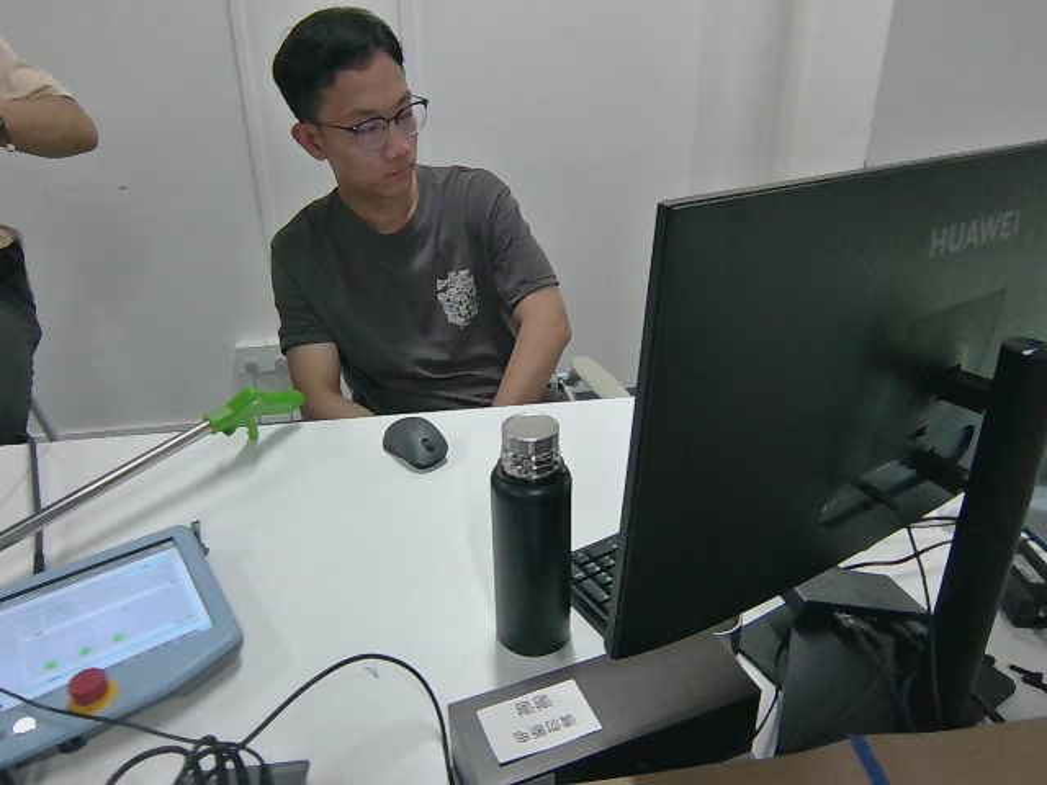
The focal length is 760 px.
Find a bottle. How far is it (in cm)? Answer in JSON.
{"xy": [529, 478], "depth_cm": 62.2}
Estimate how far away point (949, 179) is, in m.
0.462
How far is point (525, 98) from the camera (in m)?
2.131
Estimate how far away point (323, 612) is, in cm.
74.9
